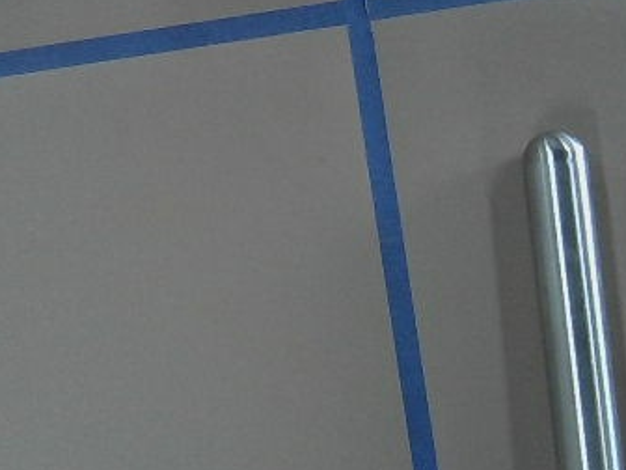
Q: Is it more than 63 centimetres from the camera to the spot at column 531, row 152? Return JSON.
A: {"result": false}
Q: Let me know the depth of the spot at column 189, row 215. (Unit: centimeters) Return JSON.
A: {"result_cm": 34.8}
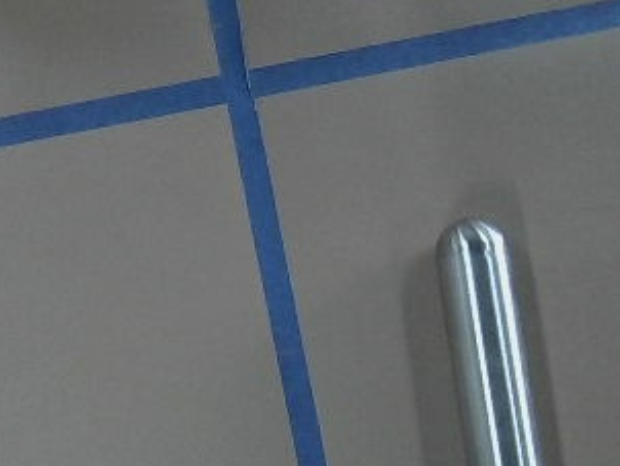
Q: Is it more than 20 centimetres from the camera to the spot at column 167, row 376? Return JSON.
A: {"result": true}
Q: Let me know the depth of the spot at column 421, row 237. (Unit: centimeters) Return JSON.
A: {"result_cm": 33.8}
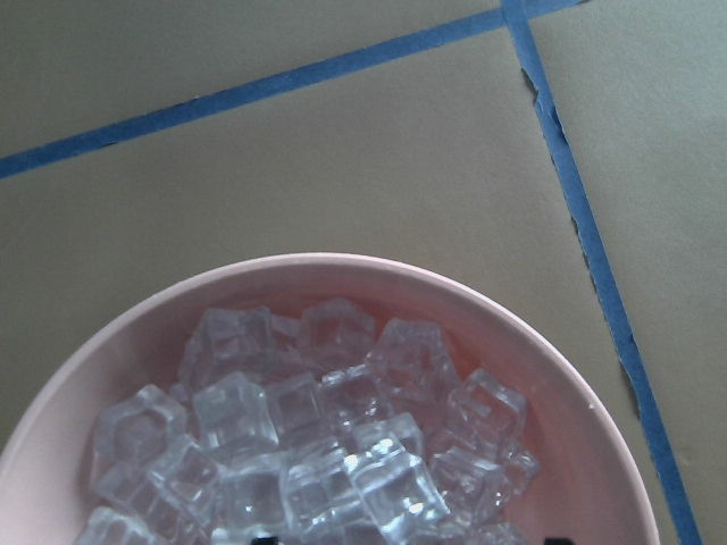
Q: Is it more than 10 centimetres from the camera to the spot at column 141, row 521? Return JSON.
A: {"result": true}
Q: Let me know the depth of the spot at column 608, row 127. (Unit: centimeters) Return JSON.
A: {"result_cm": 25.9}
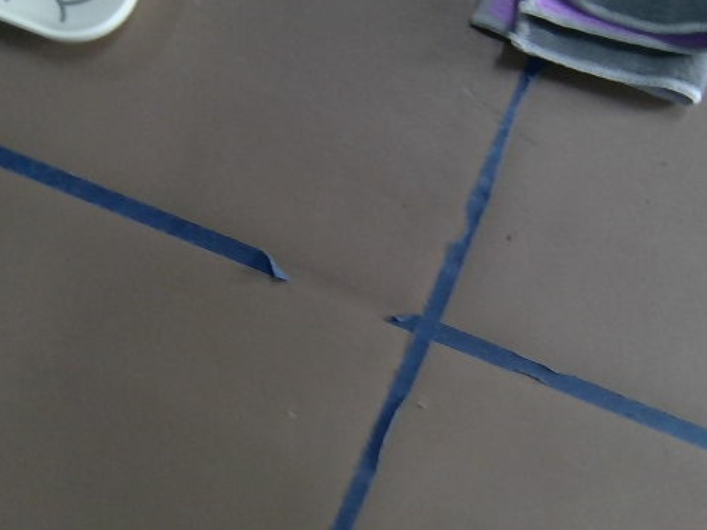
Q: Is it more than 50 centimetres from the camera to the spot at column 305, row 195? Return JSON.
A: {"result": false}
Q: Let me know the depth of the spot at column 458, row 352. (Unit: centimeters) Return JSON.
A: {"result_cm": 33.0}
